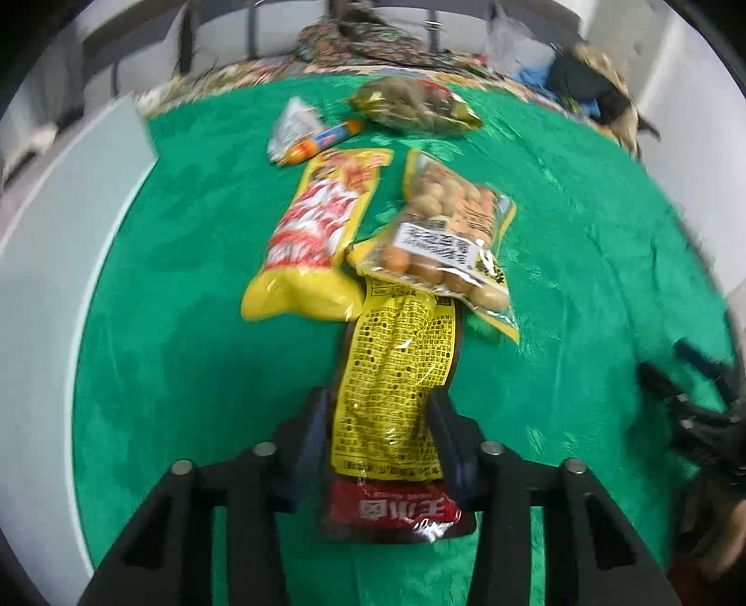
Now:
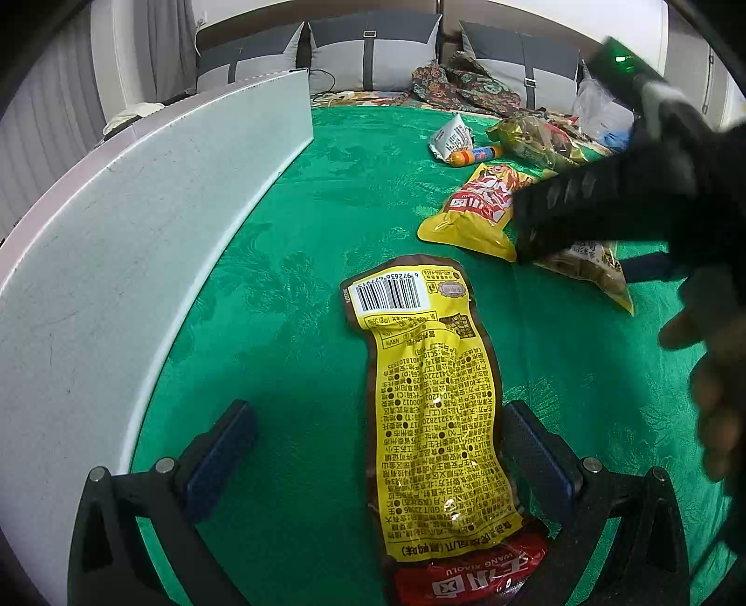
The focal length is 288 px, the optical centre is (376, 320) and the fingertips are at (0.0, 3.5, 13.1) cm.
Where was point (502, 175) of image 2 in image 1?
[336, 175]
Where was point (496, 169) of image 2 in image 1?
[328, 168]
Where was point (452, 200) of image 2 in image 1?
[270, 250]
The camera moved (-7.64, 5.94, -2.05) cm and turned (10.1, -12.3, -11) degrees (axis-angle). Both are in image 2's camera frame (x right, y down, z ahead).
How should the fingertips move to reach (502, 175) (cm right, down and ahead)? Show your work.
Same point in image 1: (336, 175)
Lens distortion: too large to triangulate
Depth ≈ 19.6 cm
Right of the camera ≈ 10.2 cm
Down from the camera ≈ -11.8 cm
Offset = (right, down, depth) − fingertips = (10.2, -11.8, 19.6) − (0.0, 3.5, 13.1) = (10.2, -15.3, 6.5) cm
Between the fingers? no
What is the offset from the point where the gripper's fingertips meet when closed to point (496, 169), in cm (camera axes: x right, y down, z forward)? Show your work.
Same point in image 1: (328, 168)
Lens distortion: too large to triangulate
Depth ≈ 20.1 cm
Right of the camera ≈ 10.0 cm
Down from the camera ≈ -12.6 cm
Offset = (right, down, depth) − fingertips = (10.0, -12.6, 20.1) − (0.0, 3.5, 13.1) = (10.0, -16.1, 7.0) cm
Between the fingers? no
